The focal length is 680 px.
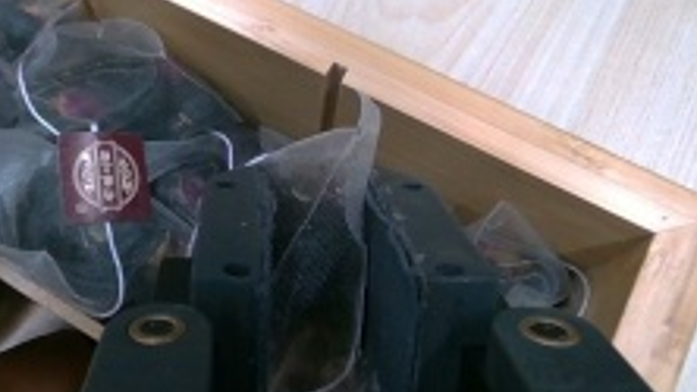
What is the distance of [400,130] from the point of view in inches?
5.79

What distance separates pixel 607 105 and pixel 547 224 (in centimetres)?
10.0

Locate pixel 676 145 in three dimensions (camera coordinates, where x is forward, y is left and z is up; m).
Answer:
(0.230, -0.102, 0.016)

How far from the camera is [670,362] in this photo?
0.128 metres

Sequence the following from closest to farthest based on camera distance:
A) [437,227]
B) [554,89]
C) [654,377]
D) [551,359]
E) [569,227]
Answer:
1. [551,359]
2. [437,227]
3. [654,377]
4. [569,227]
5. [554,89]

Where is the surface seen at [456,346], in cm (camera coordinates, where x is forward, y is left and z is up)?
(8.2, -1.2, -1.8)

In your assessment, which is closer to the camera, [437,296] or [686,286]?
[437,296]

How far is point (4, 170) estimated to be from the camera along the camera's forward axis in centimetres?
13.8

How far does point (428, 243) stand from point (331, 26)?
0.074 m

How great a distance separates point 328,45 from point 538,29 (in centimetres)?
12.1

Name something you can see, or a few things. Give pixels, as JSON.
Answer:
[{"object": "mesh tea bag", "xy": [312, 227]}]

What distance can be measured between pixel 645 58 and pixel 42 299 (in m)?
0.207

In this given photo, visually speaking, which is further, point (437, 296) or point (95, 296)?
point (95, 296)

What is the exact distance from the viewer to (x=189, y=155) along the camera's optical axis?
16.2 cm

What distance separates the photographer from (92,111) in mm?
149

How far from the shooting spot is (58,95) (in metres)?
0.150

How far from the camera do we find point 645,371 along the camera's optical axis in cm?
12.7

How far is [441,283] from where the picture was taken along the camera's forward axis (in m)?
0.080
